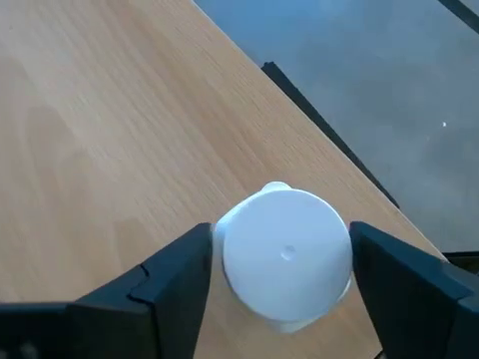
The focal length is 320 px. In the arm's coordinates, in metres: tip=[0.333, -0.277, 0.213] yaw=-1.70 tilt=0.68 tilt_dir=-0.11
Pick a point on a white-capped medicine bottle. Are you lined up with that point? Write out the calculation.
White-capped medicine bottle: pixel (283, 250)
Where the gripper would land if lowered vertically: (285, 235)
Gap right in the image ~ -0.001 m
Gap up in the image ~ -0.006 m
Image right, in the arm's axes = (cos(yaw), sin(yaw)) = (cos(-1.70), sin(-1.70)) = (-0.129, -0.992)
Image up, in the arm's axes = (-sin(yaw), cos(yaw)) = (0.992, -0.129)
Move = gap right * image right + gap up * image up = -0.001 * (-0.129, -0.992) + (-0.006) * (0.992, -0.129) = (-0.006, 0.002) m
Target = tip + move = (0.333, -0.277) + (-0.006, 0.002) = (0.327, -0.275) m
Length of the move = sqrt((-0.006)**2 + 0.002**2) = 0.006 m
Lined up (within 0.02 m)? 0.006 < 0.02, so yes
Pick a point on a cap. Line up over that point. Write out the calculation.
Cap: pixel (229, 254)
Where the gripper would land if lowered vertically: (285, 235)
Gap right in the image ~ -0.017 m
Gap up in the image ~ -0.007 m
Image right, in the arm's axes = (cos(yaw), sin(yaw)) = (cos(-1.70), sin(-1.70)) = (-0.129, -0.992)
Image up, in the arm's axes = (-sin(yaw), cos(yaw)) = (0.992, -0.129)
Move = gap right * image right + gap up * image up = -0.017 * (-0.129, -0.992) + (-0.007) * (0.992, -0.129) = (-0.005, 0.018) m
Target = tip + move = (0.333, -0.277) + (-0.005, 0.018) = (0.328, -0.259) m
Length of the move = sqrt((-0.005)**2 + 0.018**2) = 0.019 m
Already lined up (within 0.02 m)? 0.019 < 0.02, so yes
